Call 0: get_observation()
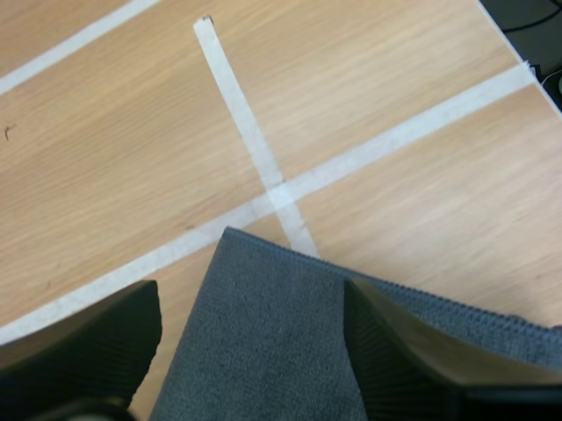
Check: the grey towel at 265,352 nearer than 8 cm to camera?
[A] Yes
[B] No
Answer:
B
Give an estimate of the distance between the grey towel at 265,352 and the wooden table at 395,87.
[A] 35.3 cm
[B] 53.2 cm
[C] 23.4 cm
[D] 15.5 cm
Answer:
D
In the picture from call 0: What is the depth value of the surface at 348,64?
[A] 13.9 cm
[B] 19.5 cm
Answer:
B
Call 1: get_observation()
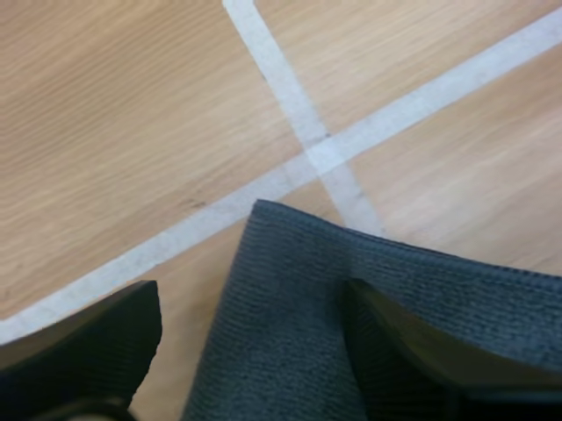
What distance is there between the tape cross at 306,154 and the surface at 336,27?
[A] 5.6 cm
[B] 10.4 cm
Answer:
A
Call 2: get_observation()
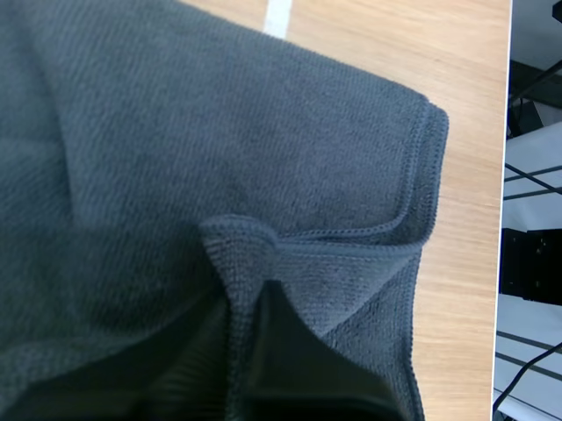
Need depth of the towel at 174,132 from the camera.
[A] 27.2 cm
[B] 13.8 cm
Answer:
B
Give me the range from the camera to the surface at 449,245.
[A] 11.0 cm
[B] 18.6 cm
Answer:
B
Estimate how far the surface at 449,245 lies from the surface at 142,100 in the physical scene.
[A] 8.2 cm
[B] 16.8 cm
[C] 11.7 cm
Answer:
B
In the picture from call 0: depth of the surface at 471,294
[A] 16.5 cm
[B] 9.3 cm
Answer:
A
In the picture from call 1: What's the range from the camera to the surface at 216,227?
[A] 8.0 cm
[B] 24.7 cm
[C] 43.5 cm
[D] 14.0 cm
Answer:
D
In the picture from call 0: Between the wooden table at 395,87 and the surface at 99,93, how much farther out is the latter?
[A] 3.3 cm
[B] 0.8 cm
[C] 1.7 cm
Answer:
A
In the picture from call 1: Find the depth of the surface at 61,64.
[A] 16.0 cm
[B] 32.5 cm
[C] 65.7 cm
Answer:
A
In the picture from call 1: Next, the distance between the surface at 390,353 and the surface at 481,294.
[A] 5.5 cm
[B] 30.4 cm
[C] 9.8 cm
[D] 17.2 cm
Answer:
A
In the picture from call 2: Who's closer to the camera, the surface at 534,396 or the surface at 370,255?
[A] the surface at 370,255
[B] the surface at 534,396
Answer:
A
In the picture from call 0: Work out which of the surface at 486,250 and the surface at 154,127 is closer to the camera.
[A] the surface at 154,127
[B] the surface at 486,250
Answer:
B
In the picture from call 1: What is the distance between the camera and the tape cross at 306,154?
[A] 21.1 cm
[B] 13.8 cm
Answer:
B
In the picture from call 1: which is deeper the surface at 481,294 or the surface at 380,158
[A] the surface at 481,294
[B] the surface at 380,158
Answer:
B
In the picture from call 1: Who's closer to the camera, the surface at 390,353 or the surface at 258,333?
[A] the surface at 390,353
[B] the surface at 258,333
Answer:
A
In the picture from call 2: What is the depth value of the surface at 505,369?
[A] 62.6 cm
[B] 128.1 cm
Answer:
A
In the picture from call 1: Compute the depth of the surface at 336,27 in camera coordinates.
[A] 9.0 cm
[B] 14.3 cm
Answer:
B
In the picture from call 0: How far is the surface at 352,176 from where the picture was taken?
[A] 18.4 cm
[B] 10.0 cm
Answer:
A
